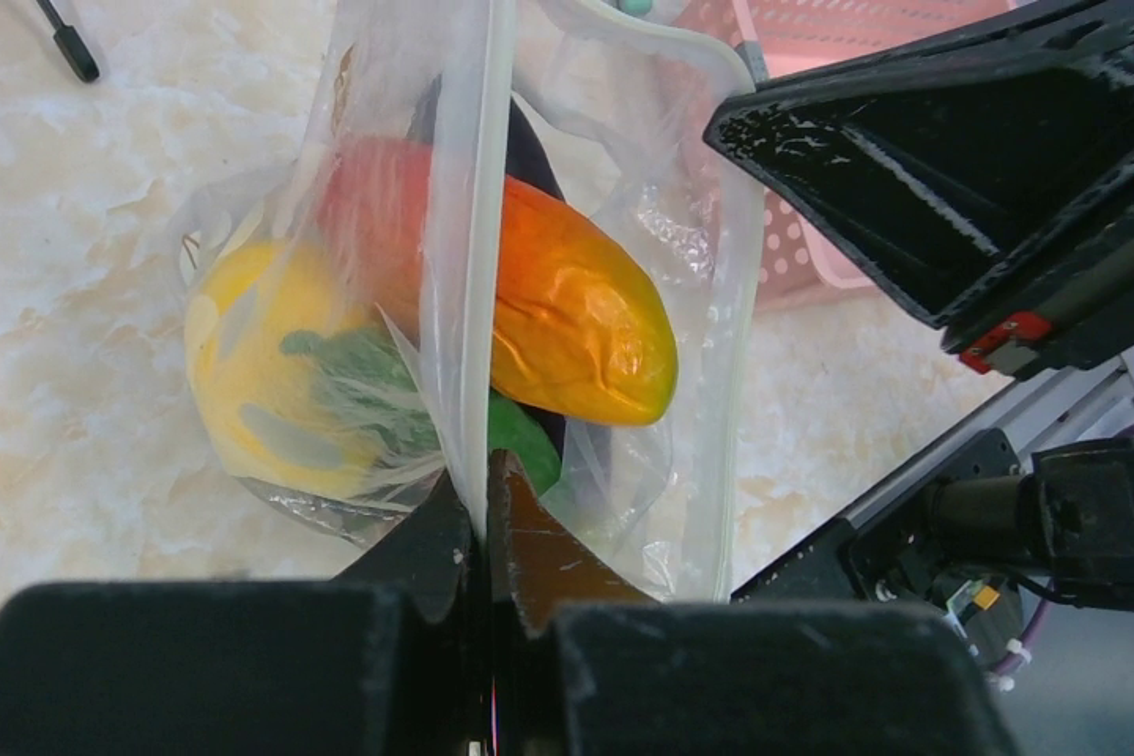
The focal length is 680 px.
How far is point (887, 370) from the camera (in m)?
0.48
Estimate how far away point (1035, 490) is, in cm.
38.7
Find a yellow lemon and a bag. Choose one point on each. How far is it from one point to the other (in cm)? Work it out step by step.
Yellow lemon: at (266, 295), depth ≈ 19.3 cm
Bag: at (347, 282), depth ≈ 18.0 cm
Difference in the image plane ≈ 2.5 cm
Depth difference = 19.3 - 18.0 = 1.3 cm
Total distance = sqrt(difference in the image plane^2 + depth difference^2) = sqrt(2.5^2 + 1.3^2) = 2.8 cm
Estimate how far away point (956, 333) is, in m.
0.16
